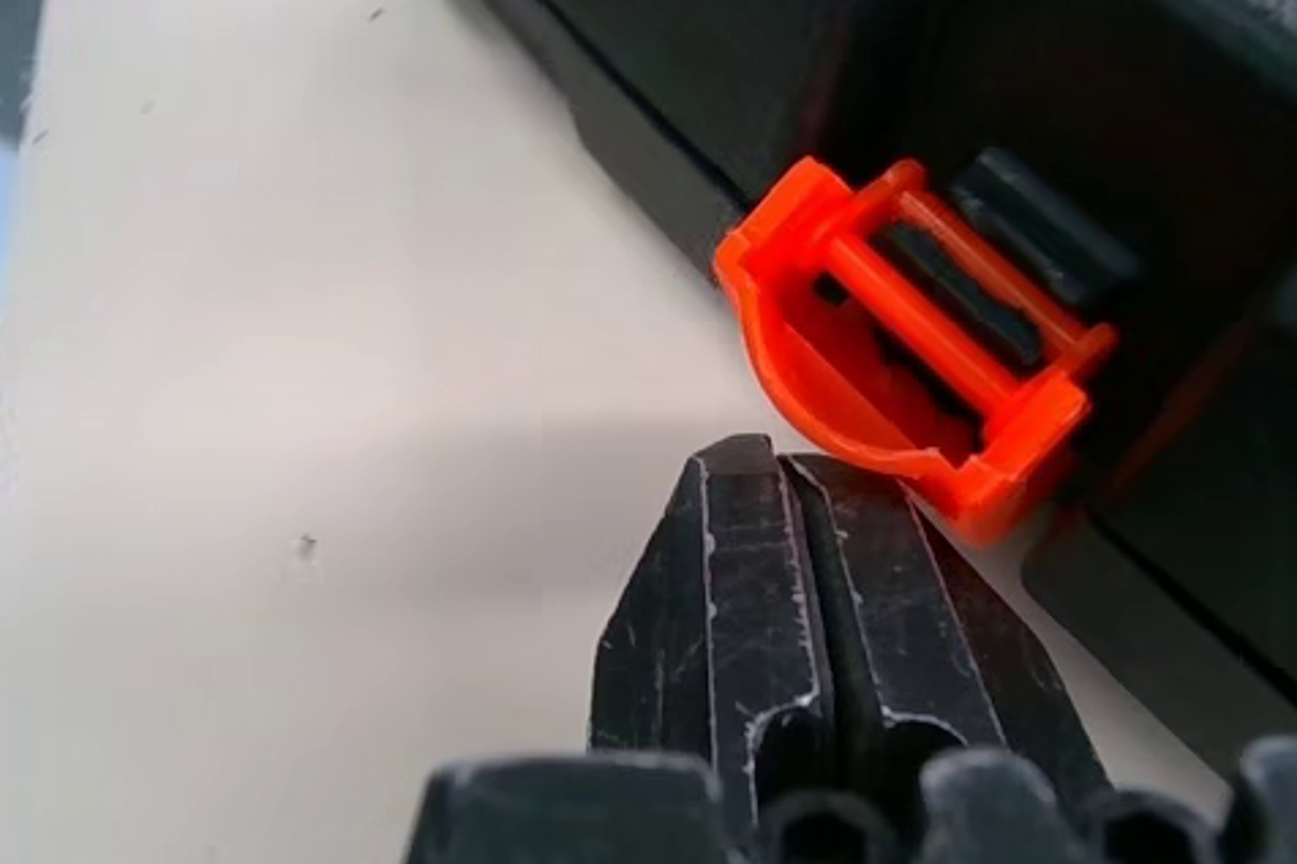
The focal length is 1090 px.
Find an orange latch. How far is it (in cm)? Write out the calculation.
Position in the image: (922, 347)
Edge pixels: (819, 445), (988, 245)
Size in pixels = √((988 − 819)² + (445 − 245)²) = 262 px
Physical size ≈ 2.1 cm
Depth = focal length × physical size ÷ size in pixels = 1090 × 2.1 ÷ 262 = 8.7 cm
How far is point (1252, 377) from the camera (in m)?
0.08
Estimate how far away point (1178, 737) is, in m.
0.10
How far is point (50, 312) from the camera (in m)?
0.14
